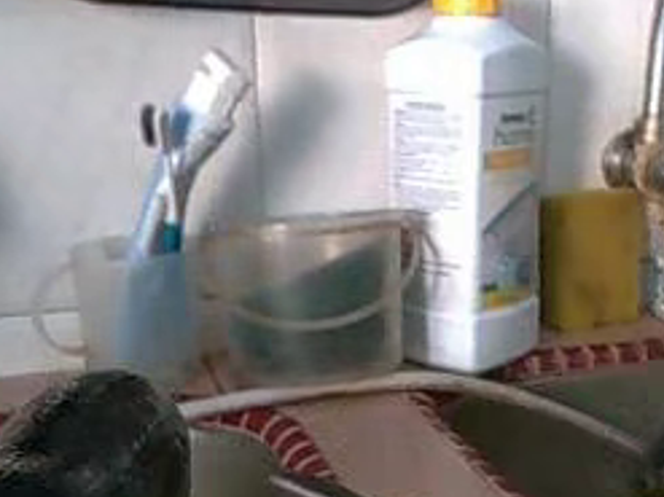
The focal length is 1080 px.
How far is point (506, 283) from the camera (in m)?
0.651
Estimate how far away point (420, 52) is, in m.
0.621
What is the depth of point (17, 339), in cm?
64.8
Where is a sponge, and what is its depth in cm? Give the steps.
Location: (590, 227)
Opposite edges: (591, 192), (591, 326)
Apparent span = 326 − 192 = 134 px
Actual span ≈ 9.3 cm
Distance from the camera = focal length × actual span / apparent span = 1080 × 9.3 / 134 = 75.0 cm
